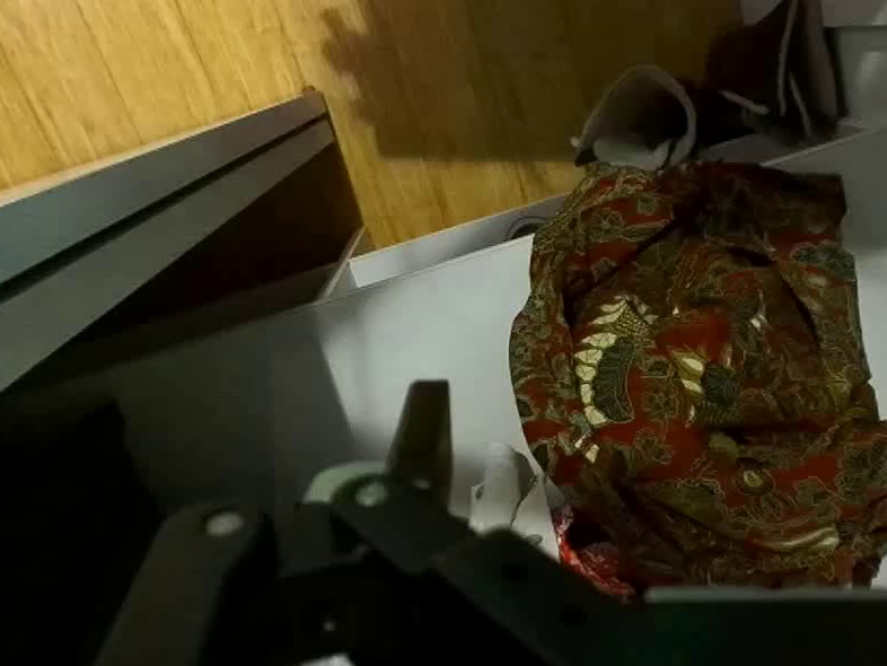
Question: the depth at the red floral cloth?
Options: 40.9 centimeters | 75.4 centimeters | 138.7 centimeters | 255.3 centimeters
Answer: 75.4 centimeters

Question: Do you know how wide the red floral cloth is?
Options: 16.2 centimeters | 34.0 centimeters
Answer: 34.0 centimeters

